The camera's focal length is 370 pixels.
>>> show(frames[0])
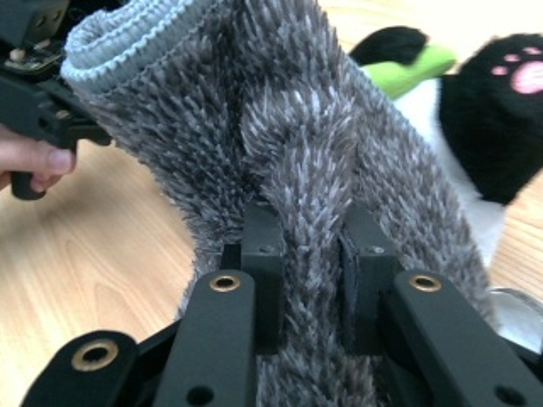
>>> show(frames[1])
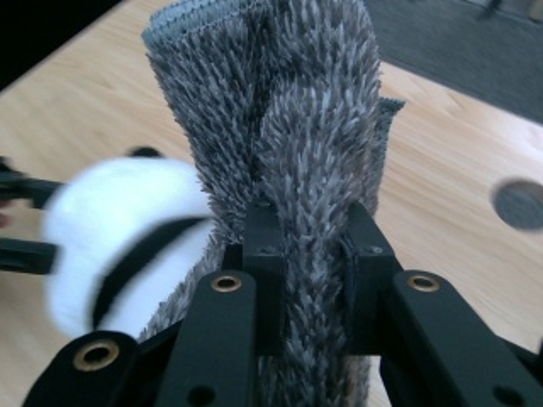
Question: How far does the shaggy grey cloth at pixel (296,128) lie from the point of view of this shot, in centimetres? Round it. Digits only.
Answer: 9

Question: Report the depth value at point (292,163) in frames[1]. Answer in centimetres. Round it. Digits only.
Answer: 9

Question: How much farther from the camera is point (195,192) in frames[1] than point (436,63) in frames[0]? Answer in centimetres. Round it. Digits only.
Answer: 7

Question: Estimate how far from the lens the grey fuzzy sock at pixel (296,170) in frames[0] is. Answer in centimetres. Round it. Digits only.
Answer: 9

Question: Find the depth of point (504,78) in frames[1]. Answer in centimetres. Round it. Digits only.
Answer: 118

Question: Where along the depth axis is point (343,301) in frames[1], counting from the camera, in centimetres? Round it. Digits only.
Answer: 8

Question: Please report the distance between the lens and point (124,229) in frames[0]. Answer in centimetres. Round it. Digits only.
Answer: 30

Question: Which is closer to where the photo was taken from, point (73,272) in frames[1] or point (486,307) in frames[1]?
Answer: point (73,272) in frames[1]

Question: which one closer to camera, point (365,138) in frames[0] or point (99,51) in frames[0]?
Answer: point (99,51) in frames[0]

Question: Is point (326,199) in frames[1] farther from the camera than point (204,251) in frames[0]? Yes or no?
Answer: No

